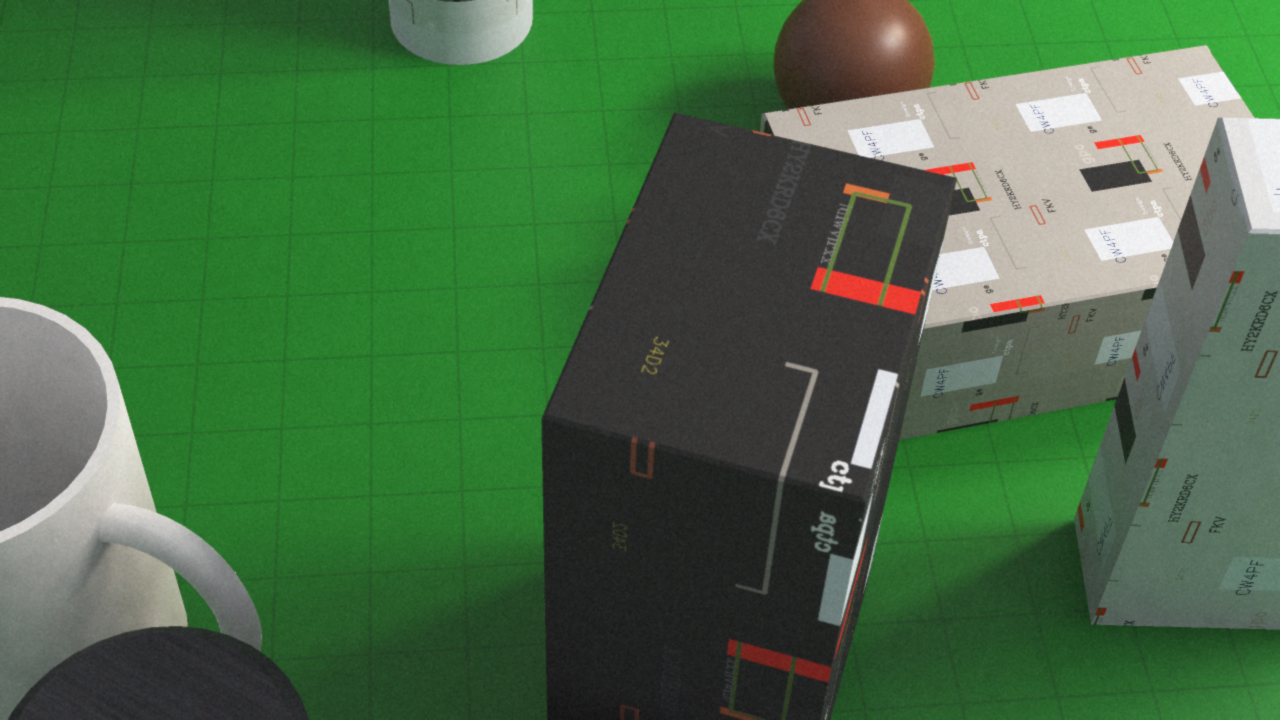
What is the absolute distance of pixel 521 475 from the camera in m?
0.583

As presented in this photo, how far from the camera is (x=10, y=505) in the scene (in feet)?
1.787

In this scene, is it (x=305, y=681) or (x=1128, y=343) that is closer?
(x=305, y=681)

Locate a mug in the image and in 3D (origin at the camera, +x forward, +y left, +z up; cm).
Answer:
[93, 523], at (45.6, 13.2, -4.0)

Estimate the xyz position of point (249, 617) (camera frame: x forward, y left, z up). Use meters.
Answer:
(0.472, 0.098, -0.064)

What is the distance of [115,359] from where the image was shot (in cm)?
60.8

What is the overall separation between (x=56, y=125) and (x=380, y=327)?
15.5 cm

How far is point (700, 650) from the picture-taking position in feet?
1.411

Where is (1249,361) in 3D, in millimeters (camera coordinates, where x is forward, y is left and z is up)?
(460, -149, 0)

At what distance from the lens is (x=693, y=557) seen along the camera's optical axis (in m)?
0.402

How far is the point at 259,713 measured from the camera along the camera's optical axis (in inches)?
15.43

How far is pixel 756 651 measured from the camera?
42.3cm

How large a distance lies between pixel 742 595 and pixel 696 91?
12.85 inches

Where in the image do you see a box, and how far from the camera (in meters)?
[733, 428], 0.380 meters

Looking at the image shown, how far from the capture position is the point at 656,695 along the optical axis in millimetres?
451

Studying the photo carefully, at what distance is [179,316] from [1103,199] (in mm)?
300

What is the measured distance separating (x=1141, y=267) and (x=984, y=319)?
0.177ft

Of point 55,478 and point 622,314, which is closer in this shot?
point 622,314
